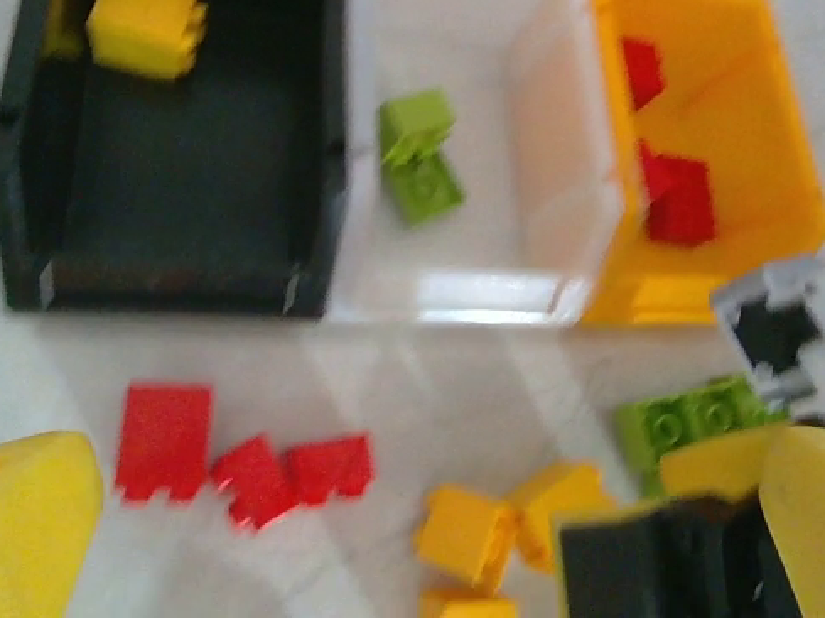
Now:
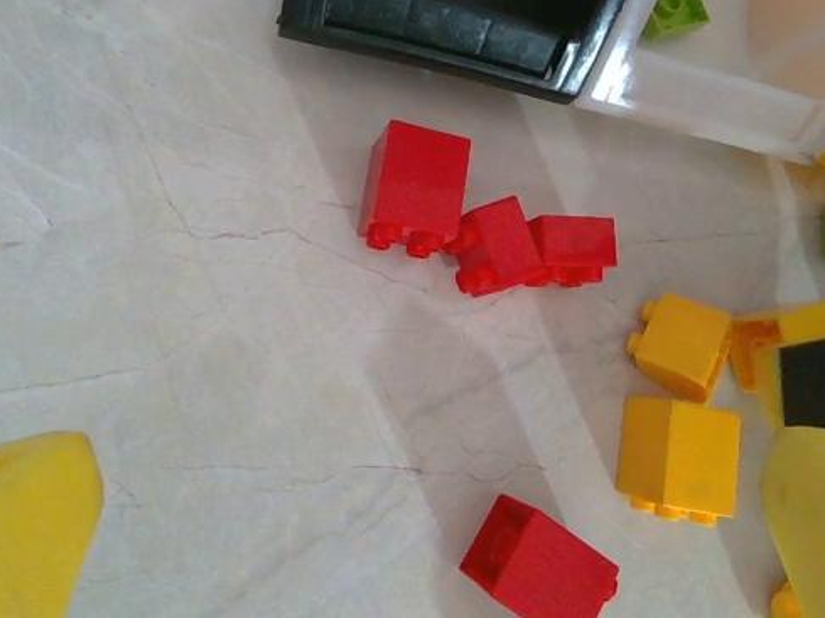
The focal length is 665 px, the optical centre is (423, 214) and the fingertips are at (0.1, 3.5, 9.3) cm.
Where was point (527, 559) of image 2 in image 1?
out of view
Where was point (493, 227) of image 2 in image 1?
[242, 468]
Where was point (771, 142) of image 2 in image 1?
[528, 317]
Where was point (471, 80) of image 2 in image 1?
[222, 314]
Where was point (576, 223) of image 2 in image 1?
[327, 447]
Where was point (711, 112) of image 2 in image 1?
[462, 301]
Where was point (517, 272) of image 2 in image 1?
[273, 506]
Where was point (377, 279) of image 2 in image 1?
[144, 530]
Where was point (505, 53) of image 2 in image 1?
[242, 292]
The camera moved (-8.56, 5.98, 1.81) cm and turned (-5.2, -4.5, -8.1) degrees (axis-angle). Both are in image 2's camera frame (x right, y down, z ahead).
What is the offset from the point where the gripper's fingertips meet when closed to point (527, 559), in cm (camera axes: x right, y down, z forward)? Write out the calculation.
In image 1: out of view, so can't triangulate
Depth ≈ 22.1 cm
Right of the camera = (x - centre x) × depth / focal length = (527 - 423) × 22.1 / 665 = 3.5 cm
Down from the camera = (y - centre y) × depth / focal length = (559 - 214) × 22.1 / 665 = 11.5 cm
Offset = (right, down, depth) - fingertips = (3.5, 11.5, 22.1) - (0.1, 3.5, 9.3) = (3.4, 8.0, 12.8) cm
Between the fingers? no
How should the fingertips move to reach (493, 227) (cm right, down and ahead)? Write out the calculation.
In image 1: (242, 468)
Lens distortion: small
Without the rotation = (242, 468) rotated by (5.2, 4.5, 8.1) degrees = (273, 374)
Disparity in x = 273 - 493 = -220 px
Pixels from centre = 273 - 423 = -150 px
Depth = (focal length × move right - pixels from centre × move ahead) / disparity = (665 × (-8.56) - (-150) × 1.81) / (-220) = (-5692.4 - (-271.5)) / (-220) = -5420.9 / (-220) = 24.6 cm
Right of the camera = (x - centre x) × depth / focal length = (493 - 423) × 24.6 / 665 = 2.6 cm
Down from the camera = (y - centre y) × depth / focal length = (227 - 214) × 24.6 / 665 = 0.5 cm
Offset = (right, down, depth) - fingertips = (2.6, 0.5, 24.6) - (0.1, 3.5, 9.3) = (2.5, -3.0, 15.3) cm
Between the fingers? no
